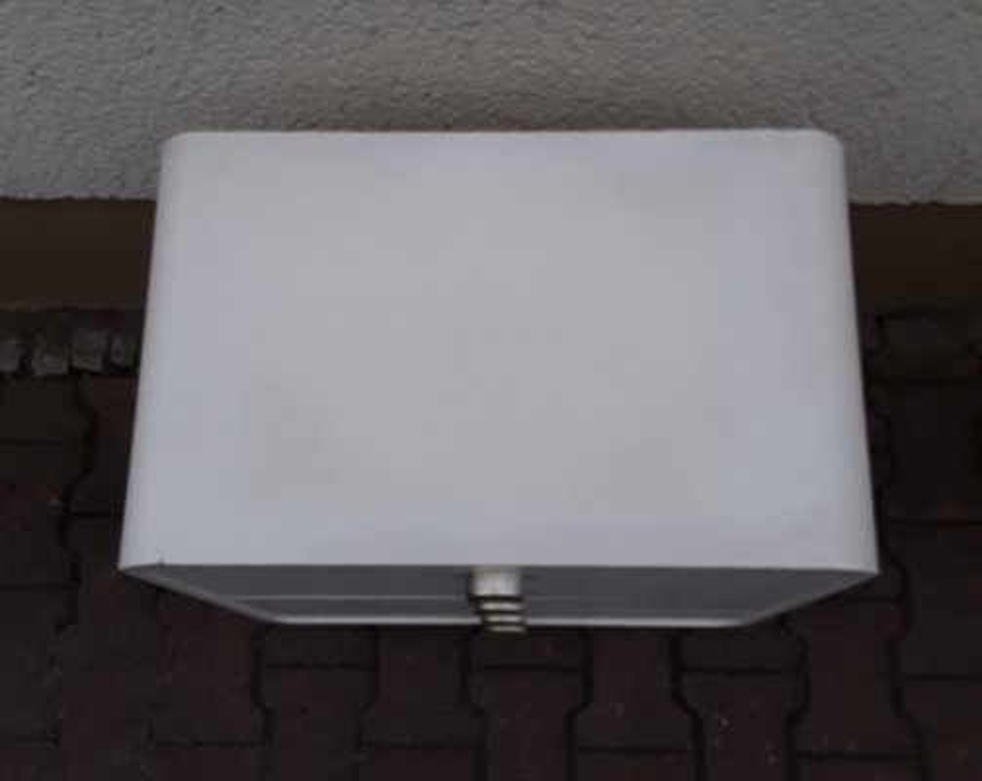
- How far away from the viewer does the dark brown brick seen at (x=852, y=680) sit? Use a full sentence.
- From where the picture was taken, the dark brown brick seen at (x=852, y=680) is about 2.57 m away.
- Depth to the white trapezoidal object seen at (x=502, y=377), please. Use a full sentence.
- The white trapezoidal object seen at (x=502, y=377) is at a depth of 2.05 m.
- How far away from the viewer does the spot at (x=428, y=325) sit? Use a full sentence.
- From the viewpoint of this photo, the spot at (x=428, y=325) is 2.07 m away.
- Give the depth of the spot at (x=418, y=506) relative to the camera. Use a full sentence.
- From where the picture was taken, the spot at (x=418, y=506) is about 2.03 m away.
